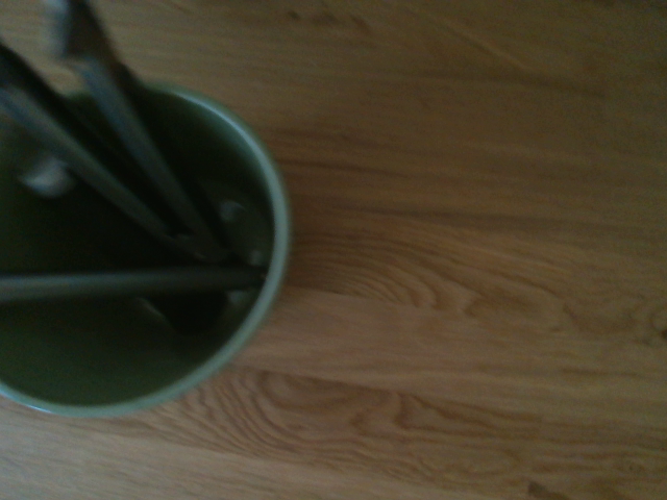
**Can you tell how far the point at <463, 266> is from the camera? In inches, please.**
The depth is 15 in.

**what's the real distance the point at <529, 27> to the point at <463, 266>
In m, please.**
Around 0.15 m, point to point.

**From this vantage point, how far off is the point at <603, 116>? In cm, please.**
I'd say 39 cm.

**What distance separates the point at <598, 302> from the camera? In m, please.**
Roughly 0.37 m.

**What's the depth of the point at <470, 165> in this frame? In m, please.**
That's 0.38 m.

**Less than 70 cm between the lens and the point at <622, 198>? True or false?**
true

